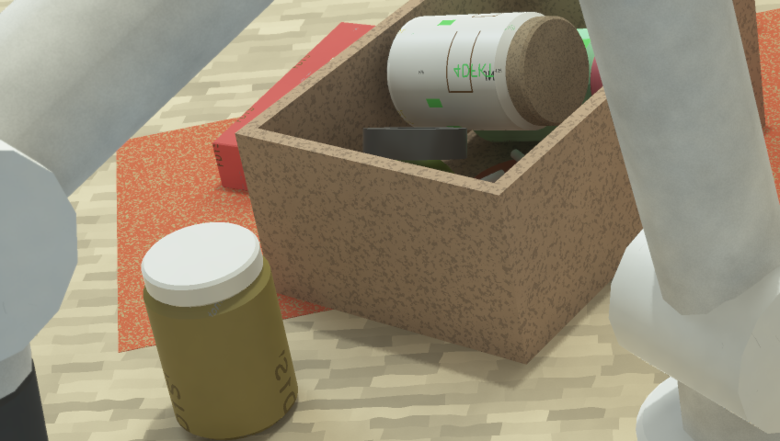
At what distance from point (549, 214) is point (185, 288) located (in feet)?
0.730

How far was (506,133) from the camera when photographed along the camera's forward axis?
1493mm

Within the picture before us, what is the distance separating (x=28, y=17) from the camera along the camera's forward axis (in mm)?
834

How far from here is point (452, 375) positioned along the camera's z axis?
1313 mm

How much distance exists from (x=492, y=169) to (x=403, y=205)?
0.206 m

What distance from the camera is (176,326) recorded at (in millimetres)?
1249

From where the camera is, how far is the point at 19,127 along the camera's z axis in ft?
2.692

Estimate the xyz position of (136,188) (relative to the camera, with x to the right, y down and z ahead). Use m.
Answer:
(-0.182, -0.023, 1.569)

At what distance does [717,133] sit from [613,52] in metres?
0.067

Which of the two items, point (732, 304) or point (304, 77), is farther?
point (304, 77)

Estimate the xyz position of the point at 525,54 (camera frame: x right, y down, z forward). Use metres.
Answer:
(0.084, -0.103, 1.360)

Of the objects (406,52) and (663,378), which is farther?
(406,52)

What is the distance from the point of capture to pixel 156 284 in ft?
4.083

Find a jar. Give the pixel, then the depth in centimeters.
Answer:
[487, 71], 137.3 centimeters

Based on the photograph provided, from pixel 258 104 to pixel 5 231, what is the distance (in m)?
0.762

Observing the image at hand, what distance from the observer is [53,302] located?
83.6 cm

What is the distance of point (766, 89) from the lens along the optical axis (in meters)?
1.540

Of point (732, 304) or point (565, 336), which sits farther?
point (565, 336)
